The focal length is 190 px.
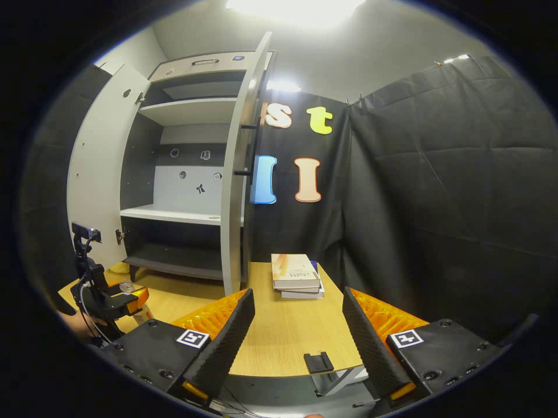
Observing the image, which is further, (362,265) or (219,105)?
(362,265)

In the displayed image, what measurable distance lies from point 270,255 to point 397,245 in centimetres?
70.0

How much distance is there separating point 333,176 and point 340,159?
0.498 feet

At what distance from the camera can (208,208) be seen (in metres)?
0.77

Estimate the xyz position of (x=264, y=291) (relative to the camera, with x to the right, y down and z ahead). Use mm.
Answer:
(-64, 377, 671)

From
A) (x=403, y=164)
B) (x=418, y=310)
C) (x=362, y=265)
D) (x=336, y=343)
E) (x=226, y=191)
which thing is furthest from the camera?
(x=362, y=265)

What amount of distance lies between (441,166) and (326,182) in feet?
2.38

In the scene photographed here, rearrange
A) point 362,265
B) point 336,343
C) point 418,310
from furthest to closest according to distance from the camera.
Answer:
point 362,265 > point 418,310 > point 336,343

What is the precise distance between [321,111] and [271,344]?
4.916ft

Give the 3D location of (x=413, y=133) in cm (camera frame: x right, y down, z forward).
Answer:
(61.9, -41.6, 62.2)

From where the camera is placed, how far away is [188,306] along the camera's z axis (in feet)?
1.64

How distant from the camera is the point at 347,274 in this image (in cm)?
100.4

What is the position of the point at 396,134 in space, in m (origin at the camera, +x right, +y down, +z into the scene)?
(0.595, -0.449, 0.734)

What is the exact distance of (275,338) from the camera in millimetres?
408

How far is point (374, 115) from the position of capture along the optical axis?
0.89 m

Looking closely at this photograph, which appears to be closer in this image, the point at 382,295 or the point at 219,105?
the point at 219,105

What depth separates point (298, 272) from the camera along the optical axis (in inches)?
26.40

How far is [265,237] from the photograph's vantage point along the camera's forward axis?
1.03 meters

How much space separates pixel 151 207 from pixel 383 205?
112.0cm

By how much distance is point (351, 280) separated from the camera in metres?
0.97

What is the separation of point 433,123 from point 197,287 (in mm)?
1274

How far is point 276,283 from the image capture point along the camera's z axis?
61.5 cm
